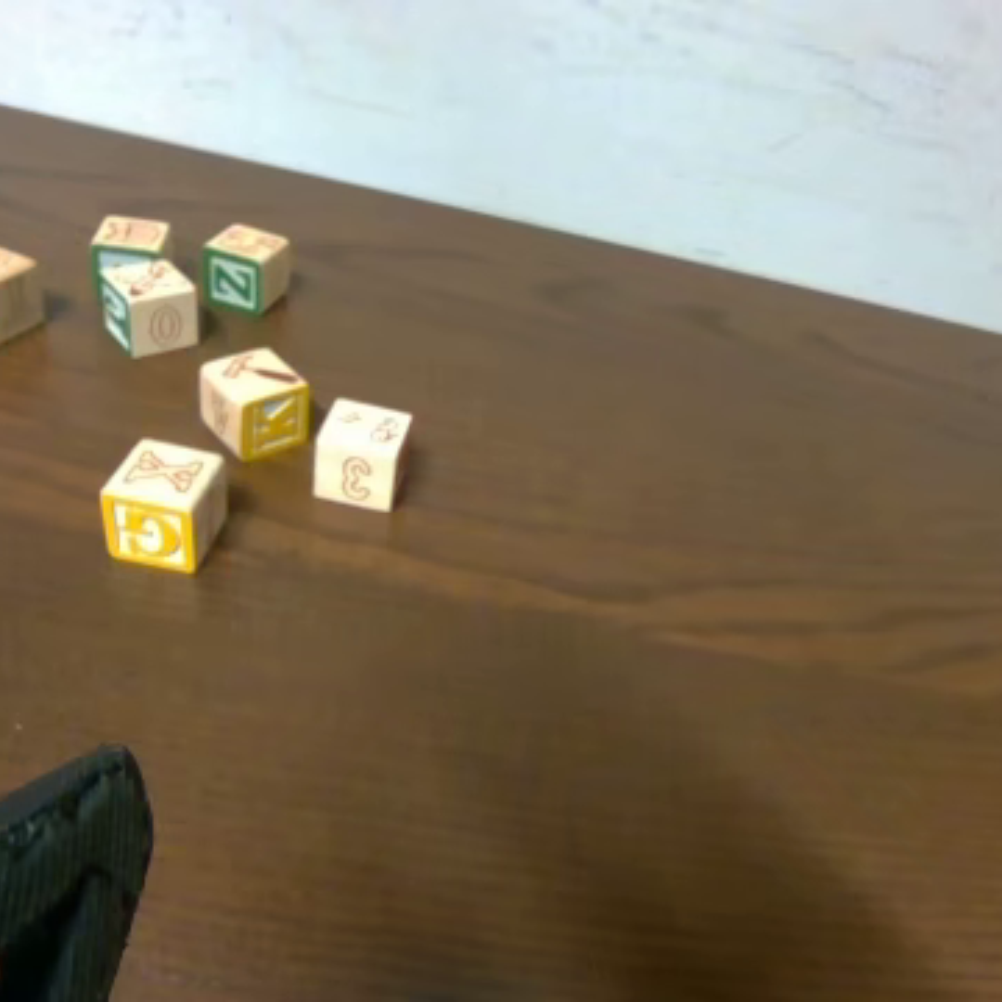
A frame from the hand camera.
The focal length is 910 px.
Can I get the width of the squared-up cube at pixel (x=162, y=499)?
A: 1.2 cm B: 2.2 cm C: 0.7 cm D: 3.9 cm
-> D
